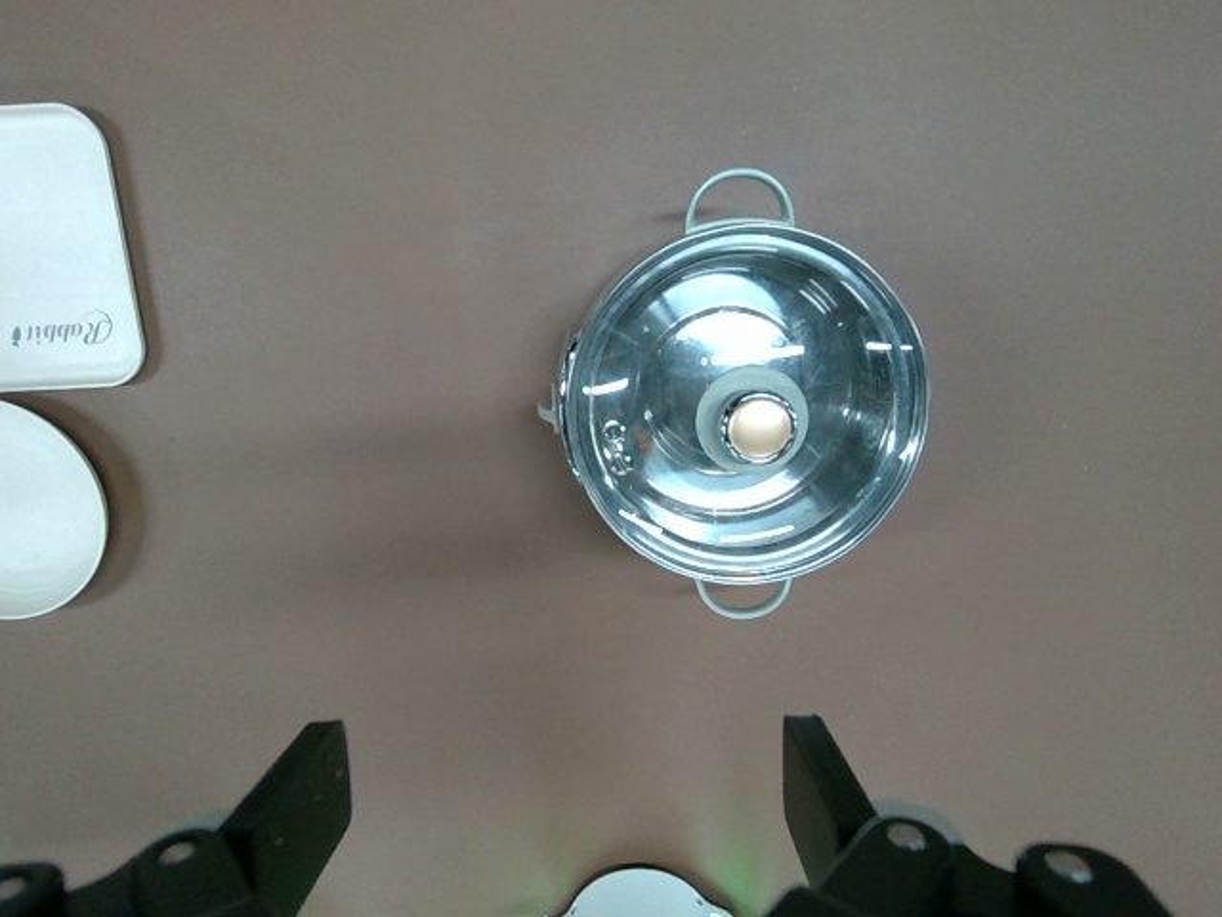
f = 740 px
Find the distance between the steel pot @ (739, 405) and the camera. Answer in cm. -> about 44.6 cm
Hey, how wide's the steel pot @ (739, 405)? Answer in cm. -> about 24.4 cm
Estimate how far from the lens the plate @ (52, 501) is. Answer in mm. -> about 640 mm
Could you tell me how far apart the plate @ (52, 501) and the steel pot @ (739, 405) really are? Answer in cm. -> about 60.3 cm
